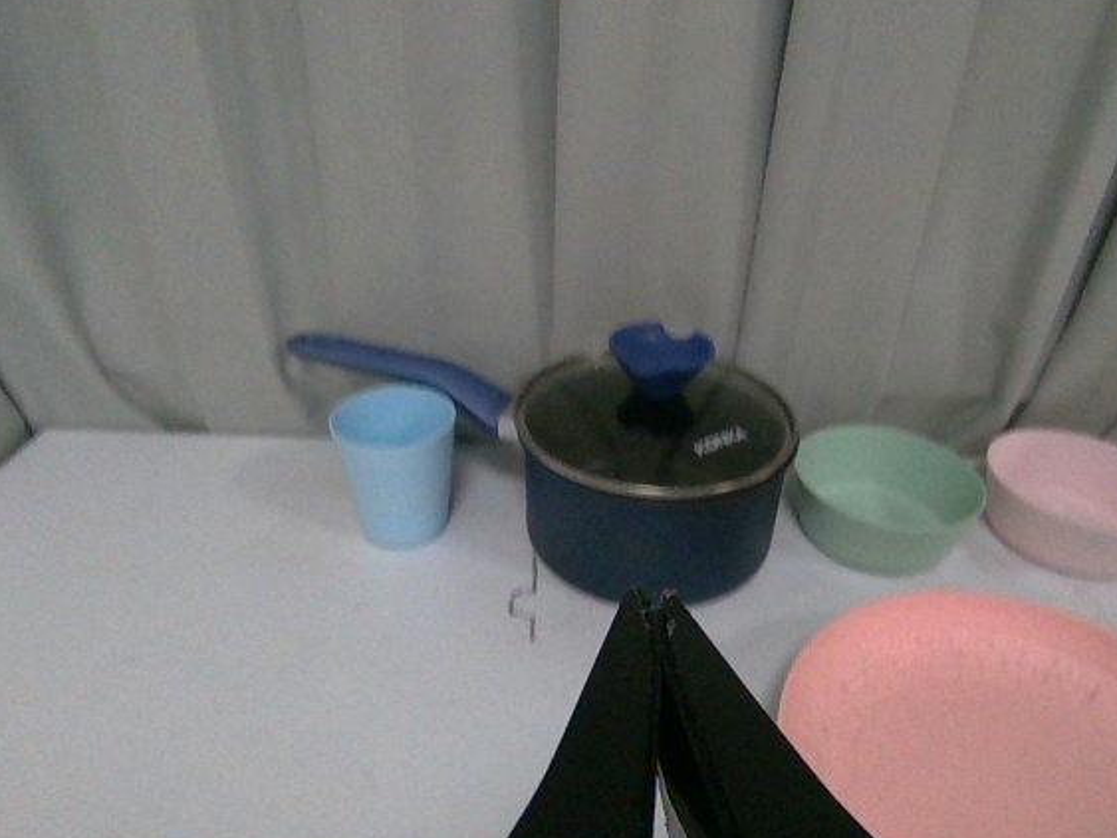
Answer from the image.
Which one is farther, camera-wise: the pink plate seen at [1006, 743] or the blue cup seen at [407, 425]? the blue cup
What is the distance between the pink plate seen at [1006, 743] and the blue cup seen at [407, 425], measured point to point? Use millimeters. about 378 millimeters
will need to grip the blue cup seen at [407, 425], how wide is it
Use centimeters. about 6.3 centimeters
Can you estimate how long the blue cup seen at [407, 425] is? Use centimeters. about 10.3 centimeters
